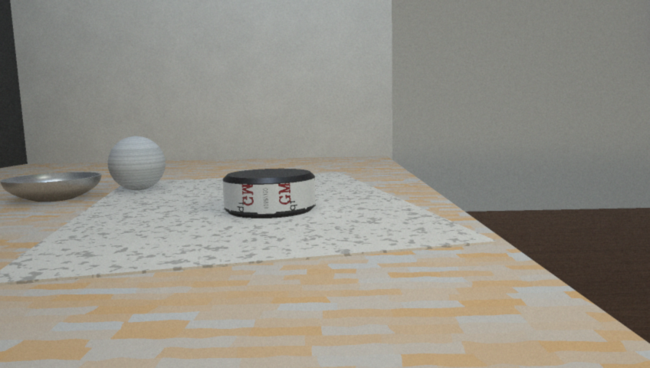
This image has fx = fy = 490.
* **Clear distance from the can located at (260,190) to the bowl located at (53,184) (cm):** 18.8
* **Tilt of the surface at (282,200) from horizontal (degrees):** 90
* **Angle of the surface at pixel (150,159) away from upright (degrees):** 11
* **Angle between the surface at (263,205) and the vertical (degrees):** 0
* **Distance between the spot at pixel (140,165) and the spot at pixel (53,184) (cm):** 9.4
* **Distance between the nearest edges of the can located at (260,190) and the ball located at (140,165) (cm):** 16.1
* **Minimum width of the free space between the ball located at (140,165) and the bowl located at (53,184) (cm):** 0.9
